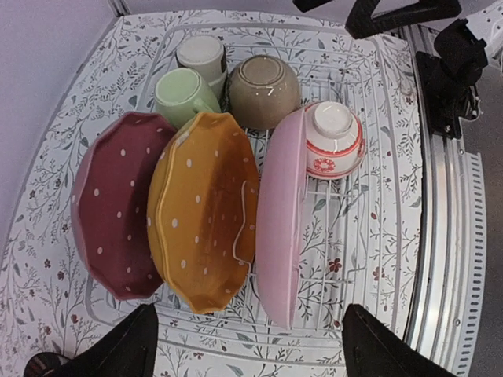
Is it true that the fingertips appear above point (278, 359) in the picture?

yes

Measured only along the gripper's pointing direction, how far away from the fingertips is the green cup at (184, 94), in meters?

0.228 m

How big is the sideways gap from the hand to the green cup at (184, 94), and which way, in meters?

0.072 m to the left

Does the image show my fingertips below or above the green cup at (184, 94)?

below

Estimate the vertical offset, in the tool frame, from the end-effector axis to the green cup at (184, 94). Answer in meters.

0.058 m up

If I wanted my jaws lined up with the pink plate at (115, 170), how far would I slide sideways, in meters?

0.122 m to the left

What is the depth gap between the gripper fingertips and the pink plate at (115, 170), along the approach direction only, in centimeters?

14.5 cm

